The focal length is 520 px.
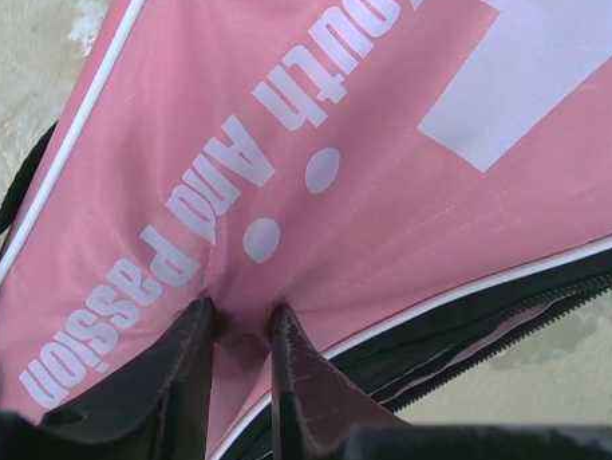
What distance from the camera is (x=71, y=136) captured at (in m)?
0.148

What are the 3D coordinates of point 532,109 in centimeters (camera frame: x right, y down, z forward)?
(5.5, -2.9, 13.0)

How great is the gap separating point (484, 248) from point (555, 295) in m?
0.027

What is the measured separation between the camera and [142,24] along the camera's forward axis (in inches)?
5.33

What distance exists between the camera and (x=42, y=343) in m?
0.160

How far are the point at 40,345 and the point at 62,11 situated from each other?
0.101 meters

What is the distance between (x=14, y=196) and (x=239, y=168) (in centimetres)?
7.6

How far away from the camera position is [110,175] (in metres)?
0.146

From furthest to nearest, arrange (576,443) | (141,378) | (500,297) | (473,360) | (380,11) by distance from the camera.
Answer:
(473,360), (500,297), (380,11), (141,378), (576,443)

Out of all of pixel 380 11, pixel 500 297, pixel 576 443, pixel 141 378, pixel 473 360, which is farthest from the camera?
pixel 473 360

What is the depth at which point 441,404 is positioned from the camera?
0.620 ft

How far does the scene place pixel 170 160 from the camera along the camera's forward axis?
0.140 meters

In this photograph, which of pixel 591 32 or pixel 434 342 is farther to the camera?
pixel 434 342

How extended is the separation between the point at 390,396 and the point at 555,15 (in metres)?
0.117

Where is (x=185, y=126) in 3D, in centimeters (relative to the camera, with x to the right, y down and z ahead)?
(-3.2, -2.8, 13.8)

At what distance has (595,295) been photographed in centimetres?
15.8

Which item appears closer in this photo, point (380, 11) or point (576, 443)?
point (576, 443)

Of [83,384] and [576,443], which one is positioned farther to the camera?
[83,384]

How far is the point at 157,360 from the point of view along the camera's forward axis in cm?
9.8

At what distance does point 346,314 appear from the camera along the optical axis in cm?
14.6

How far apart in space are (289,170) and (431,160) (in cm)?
3.6

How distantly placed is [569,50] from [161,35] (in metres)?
0.101

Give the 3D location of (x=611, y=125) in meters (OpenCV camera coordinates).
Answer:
(0.074, -0.025, 0.130)
